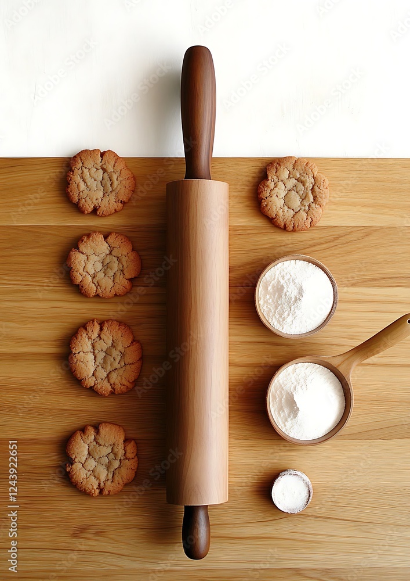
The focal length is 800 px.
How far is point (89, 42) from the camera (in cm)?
69.3
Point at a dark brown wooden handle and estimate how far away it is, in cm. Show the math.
Location: (198, 111)
Endpoints: (198, 46), (198, 178)
Span in the image = 178 - 46 = 132 px
Physical span ≈ 10.5 cm
Distance = focal length · physical span / span in the image = 800 · 10.5 / 132 = 63.6 cm
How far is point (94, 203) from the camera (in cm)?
66.6
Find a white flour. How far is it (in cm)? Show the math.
Location: (296, 296)
Endpoints: (258, 297), (333, 296)
Span in the image = √((333 - 258)² + (297 - 296)²) = 75 px
Physical span ≈ 6.1 cm
Distance = focal length · physical span / span in the image = 800 · 6.1 / 75 = 65.1 cm
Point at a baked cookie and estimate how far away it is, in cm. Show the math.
Location: (101, 459)
Endpoints: (72, 483), (124, 437)
Span in the image = √((124 - 72)² + (483 - 437)²) = 69 px
Physical span ≈ 5.7 cm
Distance = focal length · physical span / span in the image = 800 · 5.7 / 69 = 66.1 cm
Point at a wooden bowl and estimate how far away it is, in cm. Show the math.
Location: (305, 260)
Endpoints: (276, 333), (316, 259)
Span in the image = √((316 - 276)² + (333 - 259)²) = 84 px
Physical span ≈ 6.8 cm
Distance = focal length · physical span / span in the image = 800 · 6.8 / 84 = 64.8 cm
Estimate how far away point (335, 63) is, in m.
0.695
